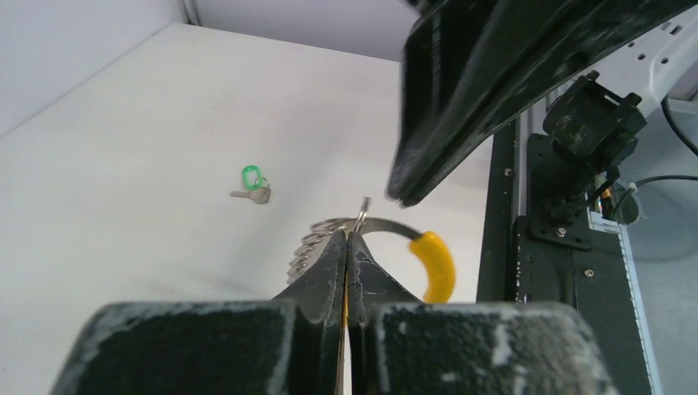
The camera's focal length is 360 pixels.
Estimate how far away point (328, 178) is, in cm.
48.2
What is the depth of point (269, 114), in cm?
57.1
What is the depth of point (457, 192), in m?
0.472
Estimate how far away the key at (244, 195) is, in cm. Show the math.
True size: about 5.2 cm
Edge pixels: (230, 195), (269, 195)
Size in pixels = 269 - 230 = 39 px
Depth = focal length * true size / size in pixels = 360 * 5.2 / 39 = 48.0 cm
